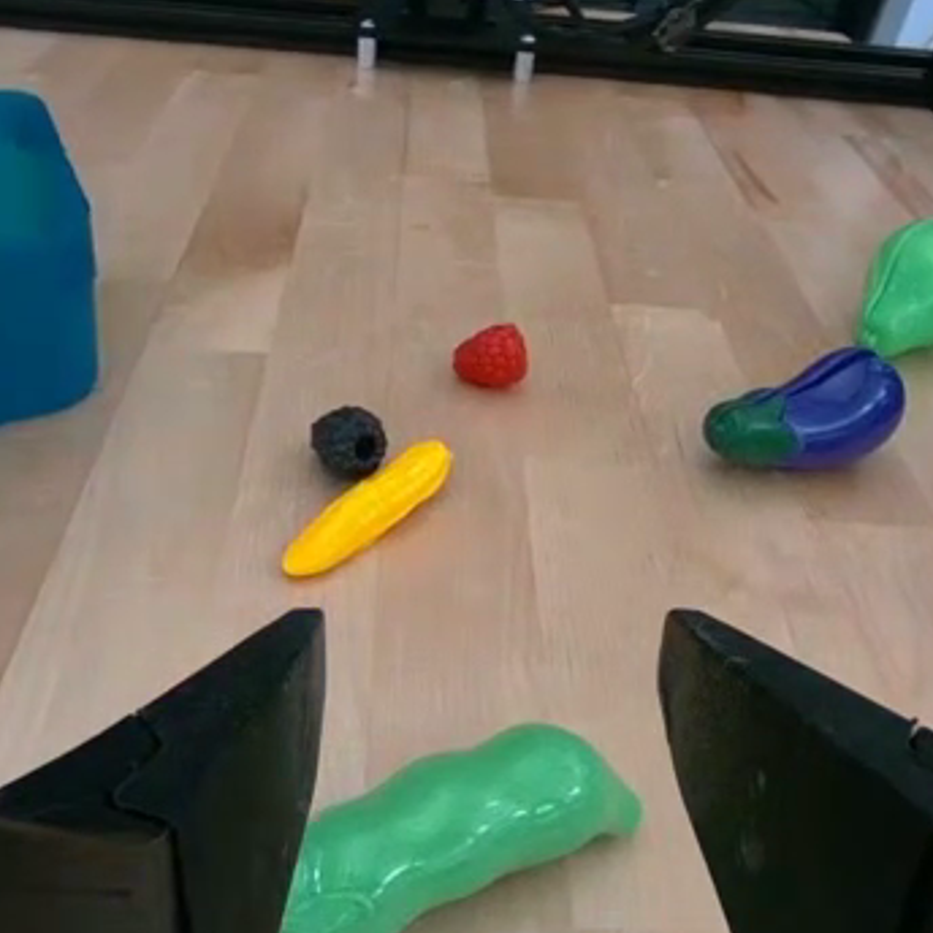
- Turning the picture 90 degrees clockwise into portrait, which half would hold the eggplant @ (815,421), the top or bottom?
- Bottom.
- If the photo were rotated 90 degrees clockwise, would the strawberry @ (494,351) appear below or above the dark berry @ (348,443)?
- Below.
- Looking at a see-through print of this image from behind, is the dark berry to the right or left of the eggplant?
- Right.
